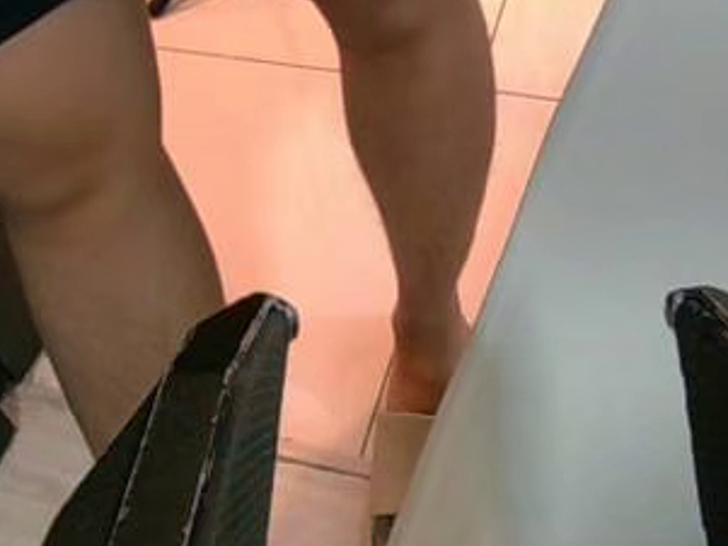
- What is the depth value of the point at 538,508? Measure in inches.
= 17.0
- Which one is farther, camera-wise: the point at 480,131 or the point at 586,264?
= point at 480,131
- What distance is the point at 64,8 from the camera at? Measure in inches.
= 17.5
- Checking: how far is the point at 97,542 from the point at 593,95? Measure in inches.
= 13.1
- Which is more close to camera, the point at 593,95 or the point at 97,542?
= point at 97,542
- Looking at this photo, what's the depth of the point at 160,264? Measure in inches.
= 22.6
